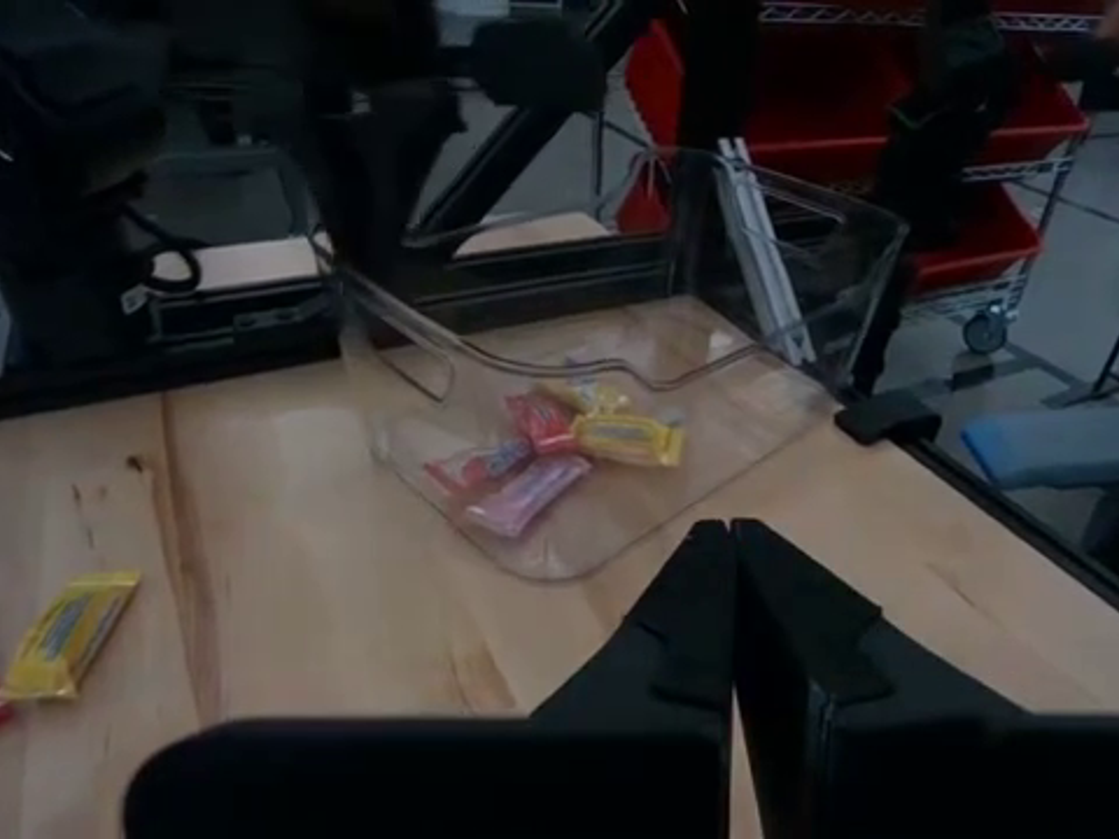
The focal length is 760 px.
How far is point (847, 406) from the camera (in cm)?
43.3
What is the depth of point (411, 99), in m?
0.28
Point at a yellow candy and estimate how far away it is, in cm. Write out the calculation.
Pixel: (66, 637)
Opposite edges: (40, 618), (97, 649)
Apparent size = √((97 − 40)² + (649 − 618)²) = 65 px
Real size ≈ 2.2 cm
Depth = focal length × real size / apparent size = 760 × 2.2 / 65 = 25.7 cm
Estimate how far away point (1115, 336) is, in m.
2.57
